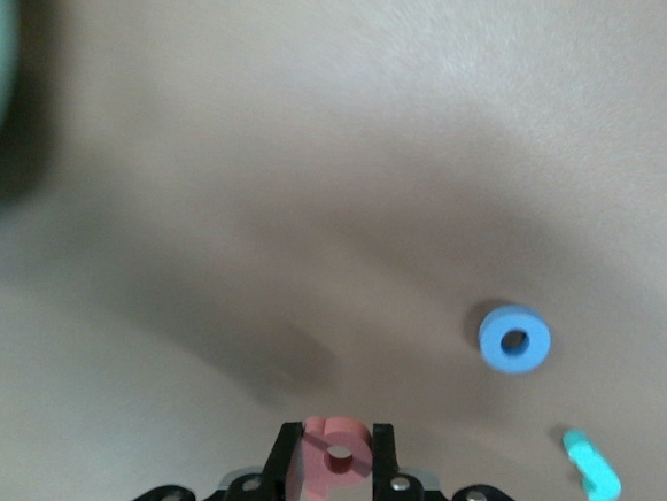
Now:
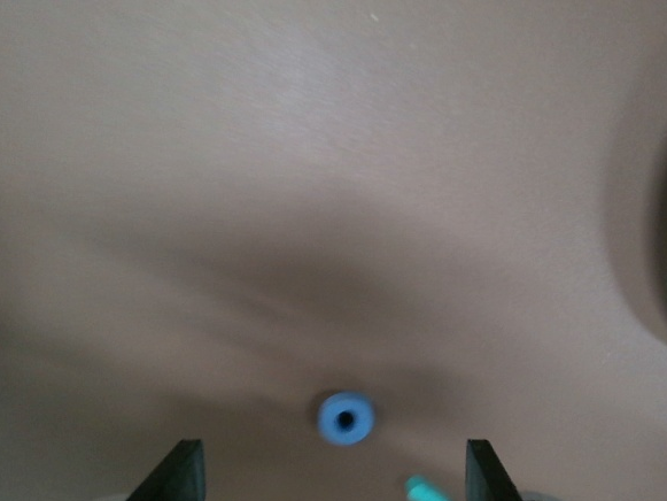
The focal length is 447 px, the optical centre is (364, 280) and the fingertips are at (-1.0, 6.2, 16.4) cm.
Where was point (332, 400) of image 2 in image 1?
[496, 315]
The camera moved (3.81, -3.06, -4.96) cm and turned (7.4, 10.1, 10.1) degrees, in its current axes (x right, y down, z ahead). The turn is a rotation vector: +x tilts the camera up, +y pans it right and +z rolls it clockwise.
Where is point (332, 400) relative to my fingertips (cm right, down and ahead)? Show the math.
Same point in image 1: (496, 315)
Lens distortion: small
Without the rotation = (496, 315) rotated by (-7.4, -10.1, -10.1) degrees = (424, 355)
Shift in x = 424 - 332 = 92 px
Pixels from centre = 424 - 364 = 60 px
Depth = (focal length * move right - pixels from centre * move ahead) / shift = (447 * 3.81 - 60 * (-4.96)) / 92 = (1703.07 - (-297.6)) / 92 = 2000.67 / 92 = 21.7 cm
Right of the camera = (x - centre x) * depth / focal length = (332 - 364) * 21.7 / 447 = -1.6 cm
Down from the camera = (y - centre y) * depth / focal length = (400 - 280) * 21.7 / 447 = 5.8 cm
From the fingertips = (right, down, depth) - fingertips = (-1.6, 5.8, 21.7) - (-1.0, 6.2, 16.4) = (-0.6, -0.4, 5.3) cm
Between the fingers? no
